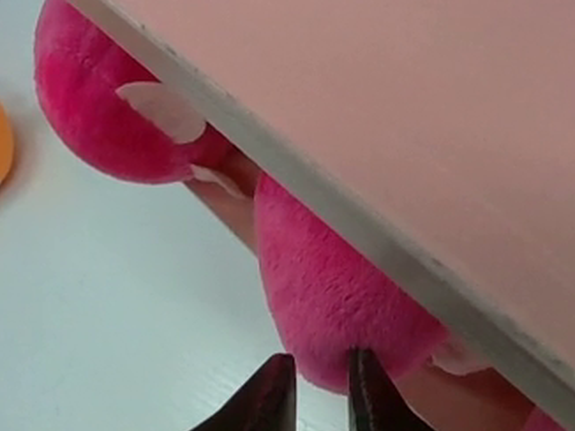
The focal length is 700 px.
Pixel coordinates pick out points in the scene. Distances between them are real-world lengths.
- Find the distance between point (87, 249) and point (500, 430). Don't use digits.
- forty-two centimetres
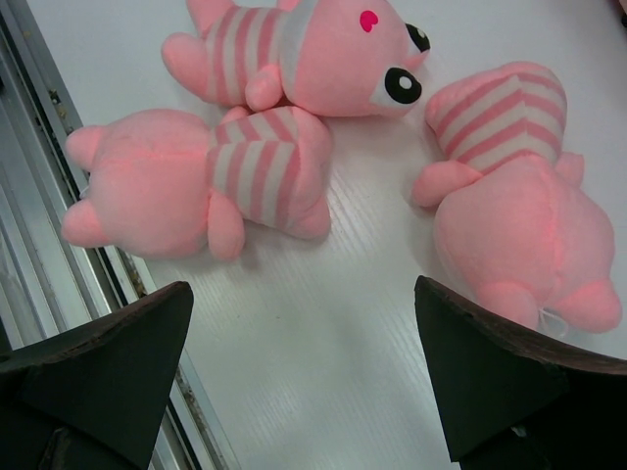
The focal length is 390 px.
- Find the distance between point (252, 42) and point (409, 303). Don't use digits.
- twenty-three centimetres
